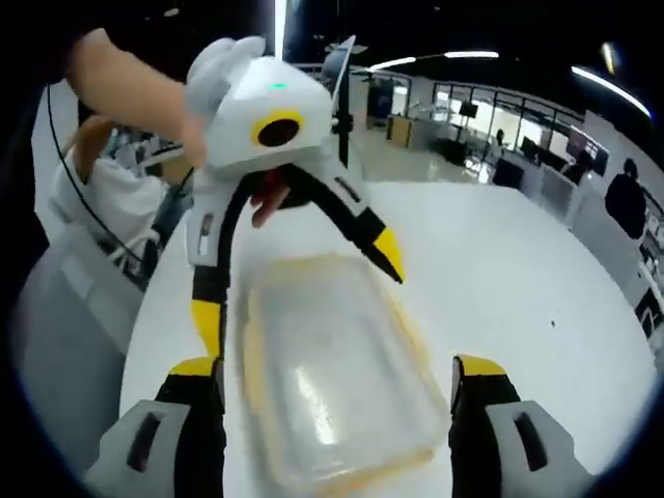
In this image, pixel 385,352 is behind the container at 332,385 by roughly 1 inch.
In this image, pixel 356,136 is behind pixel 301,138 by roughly 182 inches.
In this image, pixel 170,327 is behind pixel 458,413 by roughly 6 inches.
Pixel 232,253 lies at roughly 13 inches from the camera.
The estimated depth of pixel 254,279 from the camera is 11 inches.
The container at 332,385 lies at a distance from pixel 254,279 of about 7 inches.
